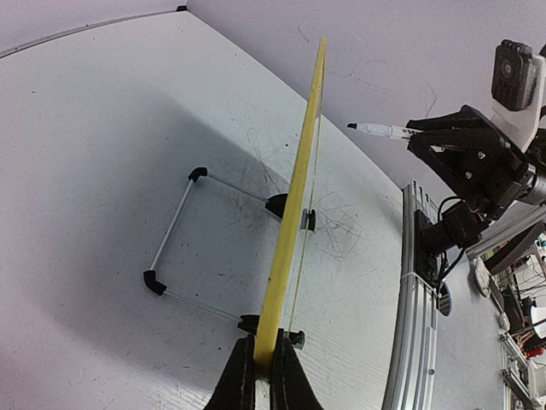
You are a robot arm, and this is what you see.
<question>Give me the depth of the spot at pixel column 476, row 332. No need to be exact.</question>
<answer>54cm</answer>
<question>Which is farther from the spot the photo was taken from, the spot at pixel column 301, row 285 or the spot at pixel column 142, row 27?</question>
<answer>The spot at pixel column 142, row 27</answer>
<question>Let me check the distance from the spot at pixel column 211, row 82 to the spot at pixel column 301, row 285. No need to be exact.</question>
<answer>36cm</answer>
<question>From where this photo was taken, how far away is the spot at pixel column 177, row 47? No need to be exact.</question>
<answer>49cm</answer>
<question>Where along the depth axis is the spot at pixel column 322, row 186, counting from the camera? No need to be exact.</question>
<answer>48cm</answer>
